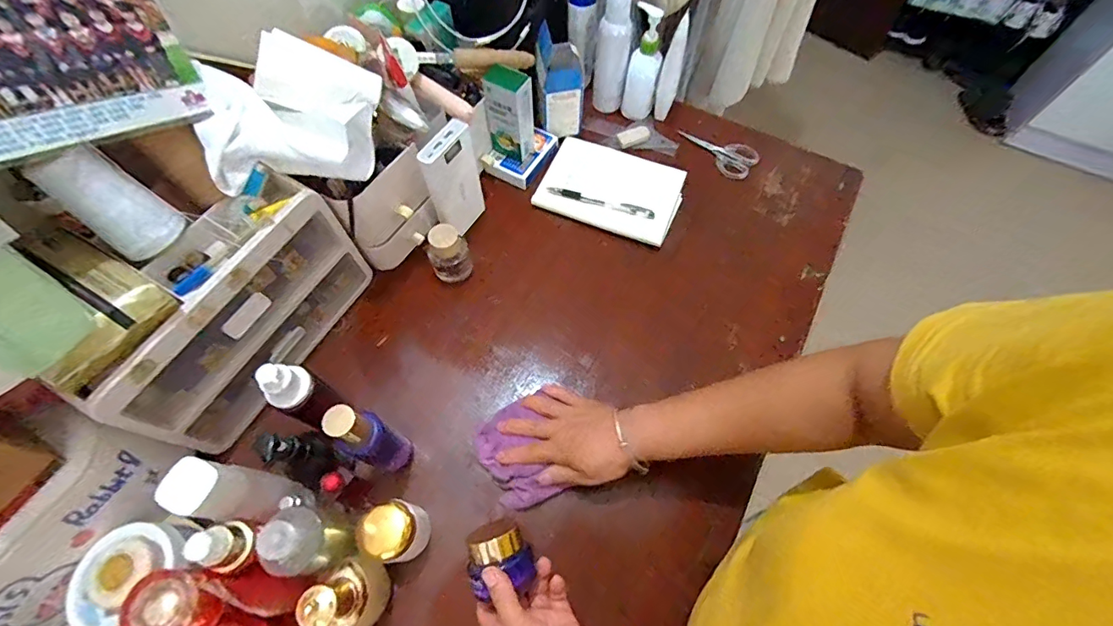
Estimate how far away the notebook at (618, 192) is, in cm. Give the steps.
Edges: (548, 168), (677, 211)
Actual size ≈ 20.6 cm
Apparent size = √((677 − 548)² + (211 − 168)²) = 136 px
Focal length ≈ 480 px
Depth = focal length × actual size ÷ apparent size = 480 × 20.6 ÷ 136 = 72.7 cm
